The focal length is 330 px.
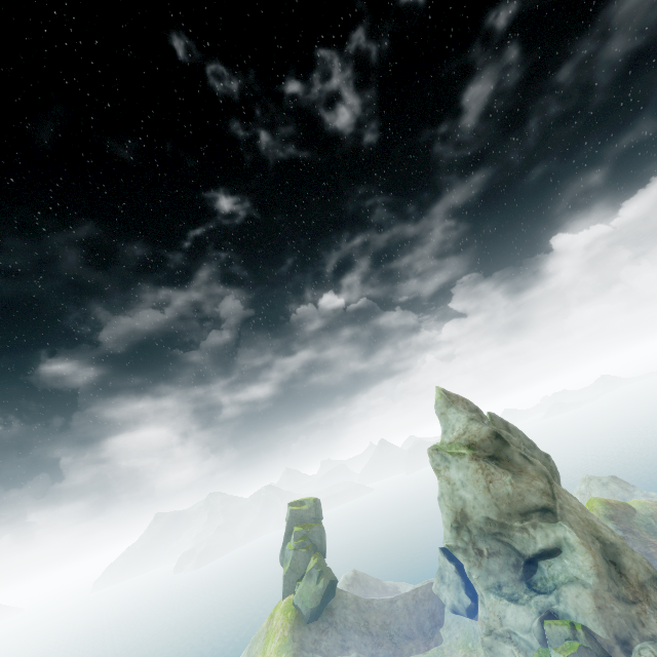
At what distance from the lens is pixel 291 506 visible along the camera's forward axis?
65250mm

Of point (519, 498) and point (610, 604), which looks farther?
point (519, 498)

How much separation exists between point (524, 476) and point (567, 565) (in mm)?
7818

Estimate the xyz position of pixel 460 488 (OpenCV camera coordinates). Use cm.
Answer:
(1506, 1822, 3750)

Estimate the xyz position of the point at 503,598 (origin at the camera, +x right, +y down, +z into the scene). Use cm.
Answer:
(1673, 2586, 3141)

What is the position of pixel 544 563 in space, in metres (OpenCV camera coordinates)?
(20.92, 22.70, 31.80)

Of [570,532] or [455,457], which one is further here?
[455,457]

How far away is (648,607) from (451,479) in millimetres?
17335

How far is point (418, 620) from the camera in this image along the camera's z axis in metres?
51.1

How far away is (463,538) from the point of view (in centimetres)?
3619

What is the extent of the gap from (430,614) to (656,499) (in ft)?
152

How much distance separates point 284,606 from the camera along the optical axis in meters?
54.9

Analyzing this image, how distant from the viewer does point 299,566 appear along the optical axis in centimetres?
5881

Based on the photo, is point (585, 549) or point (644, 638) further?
point (585, 549)

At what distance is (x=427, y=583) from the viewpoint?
55.8m

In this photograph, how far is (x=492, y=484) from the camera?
117 feet

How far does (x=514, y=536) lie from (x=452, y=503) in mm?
6395

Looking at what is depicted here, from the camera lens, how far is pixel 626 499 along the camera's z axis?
62.7 metres

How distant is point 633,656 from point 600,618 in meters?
2.41

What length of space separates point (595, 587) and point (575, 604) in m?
2.37

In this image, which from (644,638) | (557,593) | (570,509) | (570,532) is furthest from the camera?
(570,509)

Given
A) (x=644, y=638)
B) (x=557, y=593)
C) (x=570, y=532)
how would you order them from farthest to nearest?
(x=570, y=532) > (x=557, y=593) > (x=644, y=638)

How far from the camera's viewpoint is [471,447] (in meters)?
38.8
